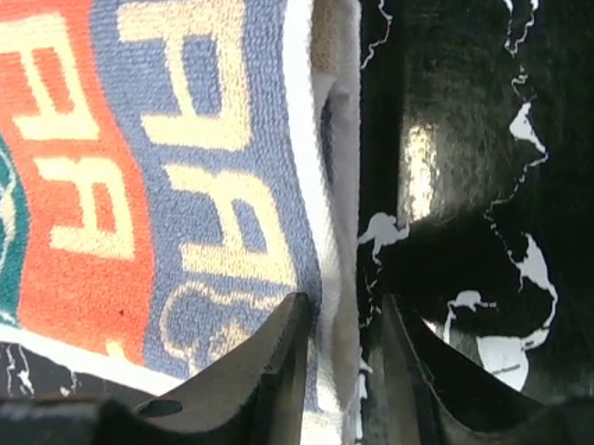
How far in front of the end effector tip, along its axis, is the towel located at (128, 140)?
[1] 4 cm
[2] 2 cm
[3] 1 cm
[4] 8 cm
[1]
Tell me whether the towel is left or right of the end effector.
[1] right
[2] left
[2]
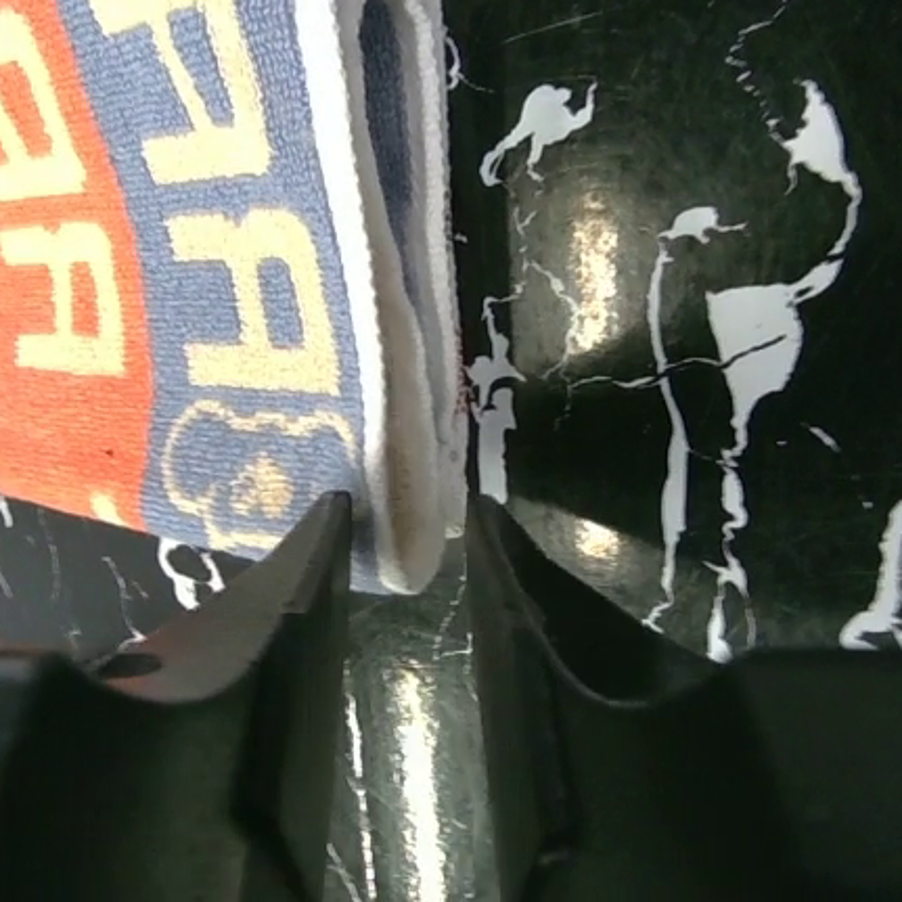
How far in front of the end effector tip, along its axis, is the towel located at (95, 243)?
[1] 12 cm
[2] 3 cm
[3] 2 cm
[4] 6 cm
[4]
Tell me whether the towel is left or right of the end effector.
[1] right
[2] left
[2]
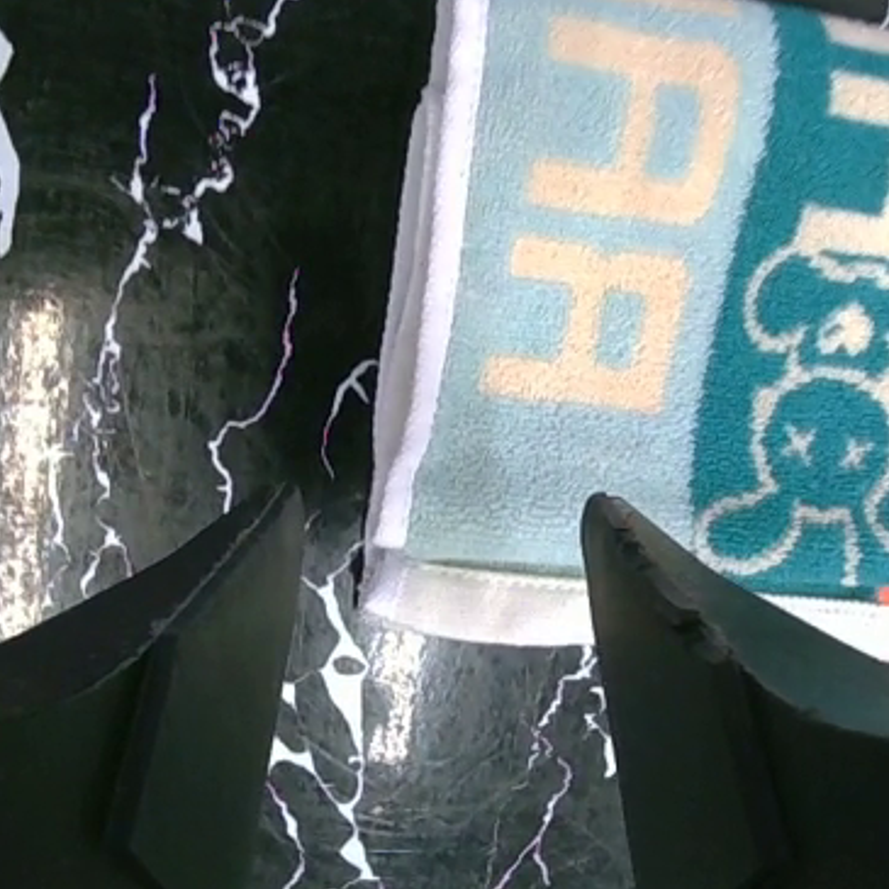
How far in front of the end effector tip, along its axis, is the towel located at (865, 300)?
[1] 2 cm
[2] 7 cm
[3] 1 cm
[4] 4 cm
[2]
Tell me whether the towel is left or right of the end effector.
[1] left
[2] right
[2]
